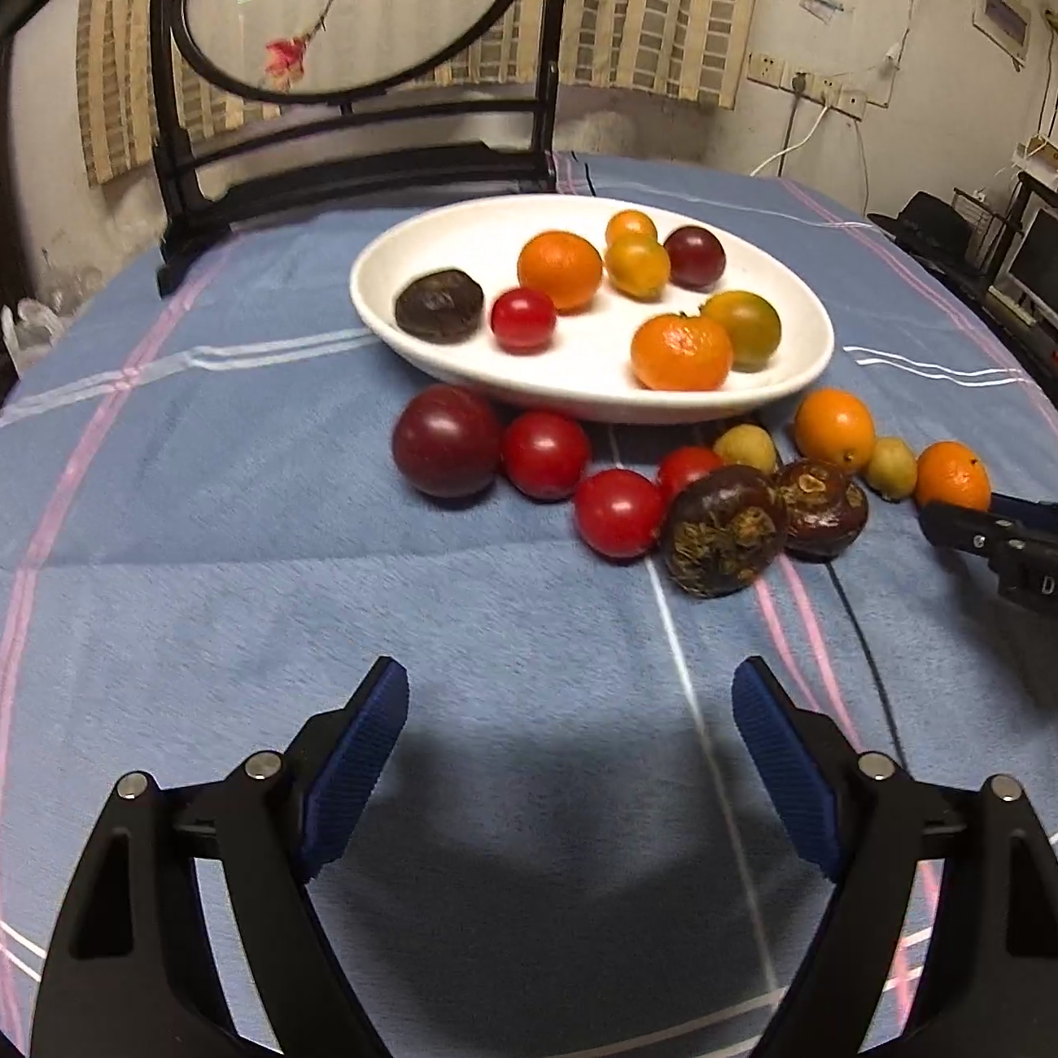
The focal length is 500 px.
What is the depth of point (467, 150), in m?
0.333
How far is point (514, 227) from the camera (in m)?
0.300
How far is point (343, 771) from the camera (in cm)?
7.4
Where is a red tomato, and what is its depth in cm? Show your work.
Location: (546, 449)
Endpoints: (503, 439), (583, 471)
Apparent size = sqrt((583 - 503)^2 + (471 - 439)^2) = 86 px
Actual size ≈ 3.0 cm
Depth = focal length * actual size / apparent size = 500 * 3.0 / 86 = 17.4 cm
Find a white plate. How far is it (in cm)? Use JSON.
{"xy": [565, 387], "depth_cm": 16.0}
